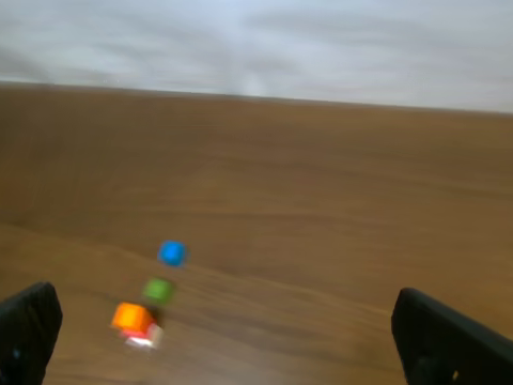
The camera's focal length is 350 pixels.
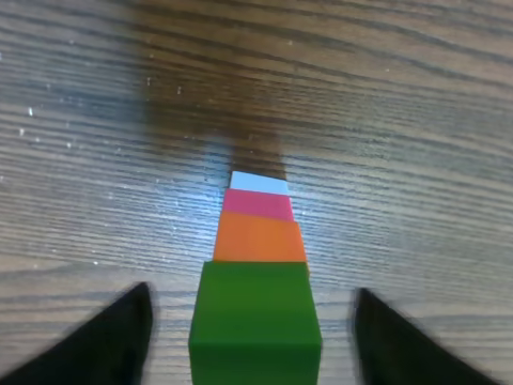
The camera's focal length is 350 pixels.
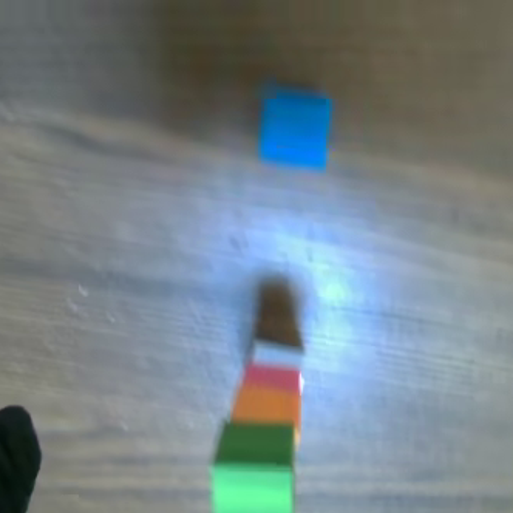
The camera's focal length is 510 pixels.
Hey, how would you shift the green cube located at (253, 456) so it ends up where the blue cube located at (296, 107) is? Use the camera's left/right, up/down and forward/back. Right 1.5 cm / up 12.5 cm / forward 3.0 cm
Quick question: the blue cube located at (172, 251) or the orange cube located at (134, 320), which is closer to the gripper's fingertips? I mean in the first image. The orange cube
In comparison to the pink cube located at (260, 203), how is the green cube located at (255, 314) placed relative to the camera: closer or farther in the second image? Closer
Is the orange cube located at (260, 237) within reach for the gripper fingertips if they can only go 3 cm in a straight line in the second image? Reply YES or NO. YES
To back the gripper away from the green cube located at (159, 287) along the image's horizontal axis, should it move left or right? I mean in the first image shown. Right
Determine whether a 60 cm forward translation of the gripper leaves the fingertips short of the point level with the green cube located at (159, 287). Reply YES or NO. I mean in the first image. NO
